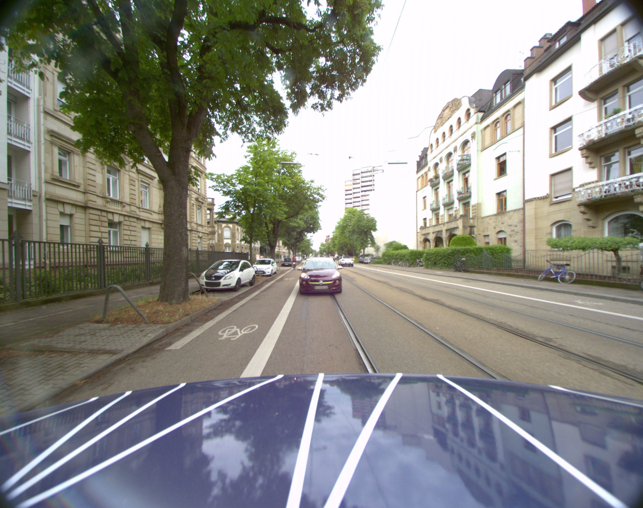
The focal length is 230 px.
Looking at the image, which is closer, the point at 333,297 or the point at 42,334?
the point at 42,334

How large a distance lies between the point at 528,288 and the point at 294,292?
414 inches

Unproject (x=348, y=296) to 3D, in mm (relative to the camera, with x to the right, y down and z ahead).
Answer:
(1096, 1709, 9105)

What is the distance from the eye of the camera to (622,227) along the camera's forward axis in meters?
15.1

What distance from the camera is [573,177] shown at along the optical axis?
15.8 m

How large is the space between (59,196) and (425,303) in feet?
64.2

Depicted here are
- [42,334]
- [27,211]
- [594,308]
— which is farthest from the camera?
[27,211]

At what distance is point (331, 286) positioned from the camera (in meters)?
8.53

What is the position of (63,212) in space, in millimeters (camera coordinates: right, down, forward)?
(-14708, -2362, 13279)

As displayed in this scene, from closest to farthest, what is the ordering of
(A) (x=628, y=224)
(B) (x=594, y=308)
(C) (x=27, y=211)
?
(B) (x=594, y=308) < (C) (x=27, y=211) < (A) (x=628, y=224)

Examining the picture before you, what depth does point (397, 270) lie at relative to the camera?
24.6m

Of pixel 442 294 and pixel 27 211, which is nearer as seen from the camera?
pixel 442 294

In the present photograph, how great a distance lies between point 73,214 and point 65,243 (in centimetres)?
179

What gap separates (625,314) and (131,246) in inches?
1018

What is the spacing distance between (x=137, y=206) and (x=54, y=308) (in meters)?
14.5

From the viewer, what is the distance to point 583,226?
48.6 ft

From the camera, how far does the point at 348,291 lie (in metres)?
10.4

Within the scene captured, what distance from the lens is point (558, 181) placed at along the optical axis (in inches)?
669

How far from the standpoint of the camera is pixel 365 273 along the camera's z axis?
2010 centimetres

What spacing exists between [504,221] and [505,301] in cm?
1766

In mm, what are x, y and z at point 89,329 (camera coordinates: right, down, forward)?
(-5181, 1694, 5133)

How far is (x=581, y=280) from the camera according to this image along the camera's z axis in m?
10.4

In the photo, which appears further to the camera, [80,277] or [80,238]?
[80,238]
